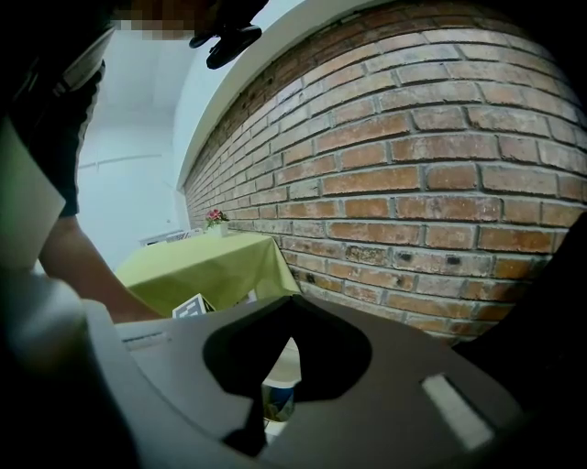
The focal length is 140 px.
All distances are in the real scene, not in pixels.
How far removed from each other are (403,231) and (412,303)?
189 mm

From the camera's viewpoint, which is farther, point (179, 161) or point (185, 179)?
point (185, 179)

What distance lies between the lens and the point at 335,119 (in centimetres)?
29.1

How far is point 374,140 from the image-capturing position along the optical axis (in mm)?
249

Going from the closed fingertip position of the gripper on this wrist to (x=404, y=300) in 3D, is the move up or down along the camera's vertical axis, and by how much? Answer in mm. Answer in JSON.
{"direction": "down", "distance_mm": 127}

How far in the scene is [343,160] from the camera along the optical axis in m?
0.309

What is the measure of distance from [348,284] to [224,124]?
102.4 cm

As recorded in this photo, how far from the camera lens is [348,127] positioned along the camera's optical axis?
27.7 cm

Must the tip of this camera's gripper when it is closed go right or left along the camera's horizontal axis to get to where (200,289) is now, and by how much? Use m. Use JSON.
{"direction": "left", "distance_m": 0.256}

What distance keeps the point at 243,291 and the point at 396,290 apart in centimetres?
45.9

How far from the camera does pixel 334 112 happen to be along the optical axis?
28.5 cm

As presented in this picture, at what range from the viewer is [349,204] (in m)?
0.325

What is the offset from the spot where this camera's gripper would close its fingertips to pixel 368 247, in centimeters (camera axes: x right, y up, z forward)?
(19.0, 0.7, 20.9)

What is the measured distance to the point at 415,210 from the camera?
230mm

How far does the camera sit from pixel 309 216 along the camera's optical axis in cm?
41.5

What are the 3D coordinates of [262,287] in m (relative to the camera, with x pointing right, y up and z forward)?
(-0.122, -0.227, 0.512)

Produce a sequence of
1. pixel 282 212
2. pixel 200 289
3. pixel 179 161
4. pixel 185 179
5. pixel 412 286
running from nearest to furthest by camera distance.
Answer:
pixel 412 286 → pixel 200 289 → pixel 282 212 → pixel 179 161 → pixel 185 179

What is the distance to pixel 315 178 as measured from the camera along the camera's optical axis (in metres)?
0.375

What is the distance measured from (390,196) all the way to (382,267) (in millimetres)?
171

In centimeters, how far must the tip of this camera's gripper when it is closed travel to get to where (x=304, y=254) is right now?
36.5

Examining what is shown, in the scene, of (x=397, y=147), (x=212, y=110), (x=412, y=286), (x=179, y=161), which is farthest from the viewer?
(x=179, y=161)

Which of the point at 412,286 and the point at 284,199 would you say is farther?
the point at 284,199

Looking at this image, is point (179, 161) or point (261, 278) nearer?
point (261, 278)

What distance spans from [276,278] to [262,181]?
0.391 metres

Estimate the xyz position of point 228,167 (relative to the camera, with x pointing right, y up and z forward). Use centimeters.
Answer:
(-36.7, 35.1, 70.2)

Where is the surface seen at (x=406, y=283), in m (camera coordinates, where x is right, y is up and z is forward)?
(0.267, -0.129, 0.263)

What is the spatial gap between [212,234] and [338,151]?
0.675m
